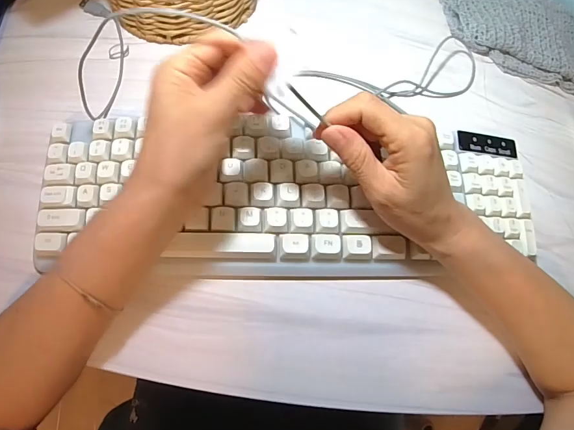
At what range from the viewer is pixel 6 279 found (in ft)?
0.870

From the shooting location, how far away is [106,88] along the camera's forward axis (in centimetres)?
32.4

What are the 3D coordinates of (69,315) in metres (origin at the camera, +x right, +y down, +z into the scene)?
(-0.127, 0.058, 0.205)

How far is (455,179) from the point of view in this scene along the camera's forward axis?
0.313 meters

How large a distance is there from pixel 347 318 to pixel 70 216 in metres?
0.218

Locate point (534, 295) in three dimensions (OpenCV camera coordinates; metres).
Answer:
(0.188, 0.054, 0.253)

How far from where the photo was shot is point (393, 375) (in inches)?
10.95

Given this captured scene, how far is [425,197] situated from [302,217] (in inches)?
3.54

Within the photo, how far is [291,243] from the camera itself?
0.277 m

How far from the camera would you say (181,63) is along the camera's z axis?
0.686 ft

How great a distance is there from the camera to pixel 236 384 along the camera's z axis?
10.28 inches

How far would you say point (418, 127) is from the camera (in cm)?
22.3

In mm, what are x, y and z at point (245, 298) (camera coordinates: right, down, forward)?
(-29, 60, 280)

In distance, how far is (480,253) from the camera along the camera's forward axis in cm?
25.3

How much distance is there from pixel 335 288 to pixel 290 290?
3.4cm
